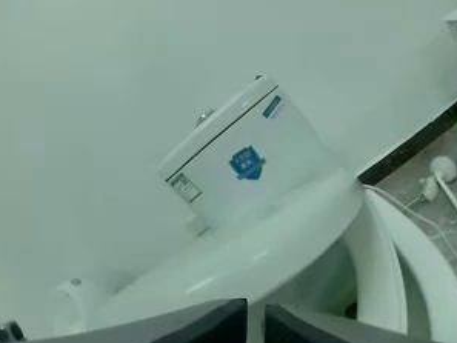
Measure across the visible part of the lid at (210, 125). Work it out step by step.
Real size ≈ 30.4 cm
Endpoints: (160, 168), (268, 78)
Apparent size = √((268 - 160)² + (168 - 78)²) = 141 px
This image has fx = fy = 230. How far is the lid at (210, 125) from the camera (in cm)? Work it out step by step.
Distance from the camera = focal length × real size / apparent size = 230 × 30.4 / 141 = 49.6 cm
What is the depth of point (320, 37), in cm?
75.4
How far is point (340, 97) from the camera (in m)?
0.85
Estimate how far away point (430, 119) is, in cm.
90.2
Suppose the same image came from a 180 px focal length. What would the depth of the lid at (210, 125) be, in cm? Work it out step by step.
Distance from the camera = focal length × real size / apparent size = 180 × 30.4 / 141 = 38.8 cm
